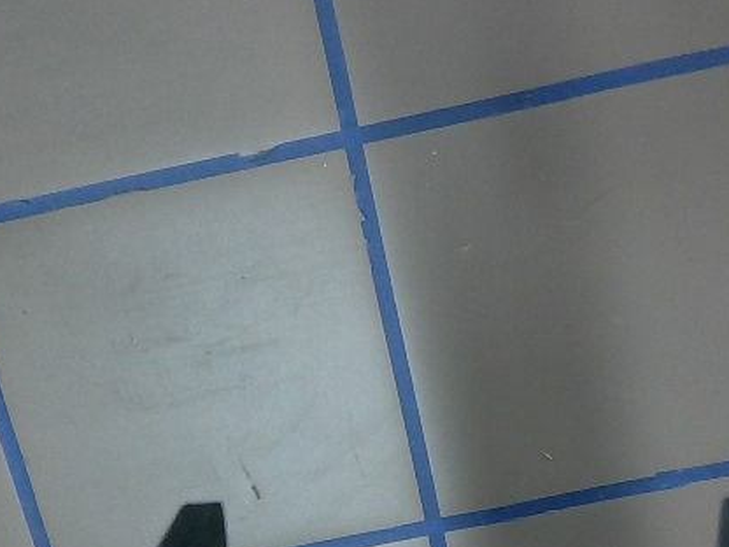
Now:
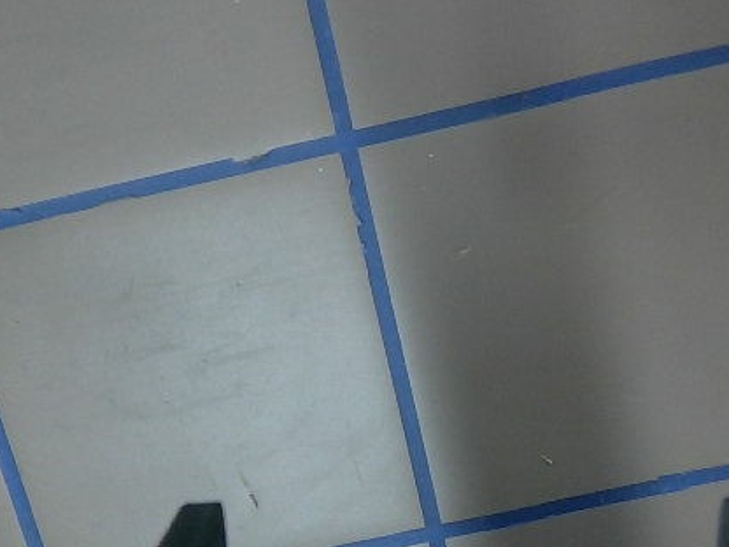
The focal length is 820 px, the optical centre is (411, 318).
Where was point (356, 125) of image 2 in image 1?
[361, 121]
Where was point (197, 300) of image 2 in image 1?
[202, 293]
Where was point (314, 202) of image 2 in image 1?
[319, 197]
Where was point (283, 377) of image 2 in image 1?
[285, 370]
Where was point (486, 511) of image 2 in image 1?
[484, 505]
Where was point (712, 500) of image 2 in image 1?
[710, 498]
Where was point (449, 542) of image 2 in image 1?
[448, 536]
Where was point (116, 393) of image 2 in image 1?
[121, 384]
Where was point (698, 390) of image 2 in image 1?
[696, 387]
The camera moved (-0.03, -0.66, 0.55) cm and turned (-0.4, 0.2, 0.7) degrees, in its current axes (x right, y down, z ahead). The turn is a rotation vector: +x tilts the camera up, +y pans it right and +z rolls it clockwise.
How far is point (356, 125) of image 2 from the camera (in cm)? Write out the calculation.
Match in image 1: (361, 121)
Lens distortion: small
With the camera's turn undone = (361, 121) rotated by (0.4, -0.2, -0.7) degrees = (356, 116)
Parallax in y = 116 − 125 = -9 px, too small to triangulate
Estimated depth ≈ 44.7 cm
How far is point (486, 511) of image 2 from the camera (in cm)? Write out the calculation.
Match in image 1: (484, 505)
Lens distortion: small
With the camera's turn undone = (484, 505) rotated by (0.4, -0.2, -0.7) degrees = (483, 498)
Parallax in y = 498 − 511 = -13 px
Pixels from centre = 498 − 318 = 180 px
Depth = (focal length × move down − pixels from centre × move ahead) / parallax = (820 × (-0.66) − 180 × 0.55) / (-13) = (-541.2 − 99) / (-13) = -640.2 / (-13) = 49.2 cm
